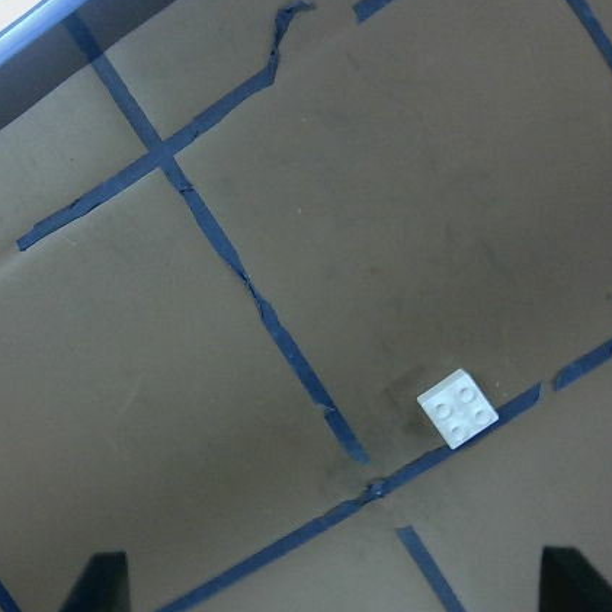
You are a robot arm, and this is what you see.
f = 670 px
Projected onto the approach axis, the distance from the fingertips to the block comes to 22 cm.
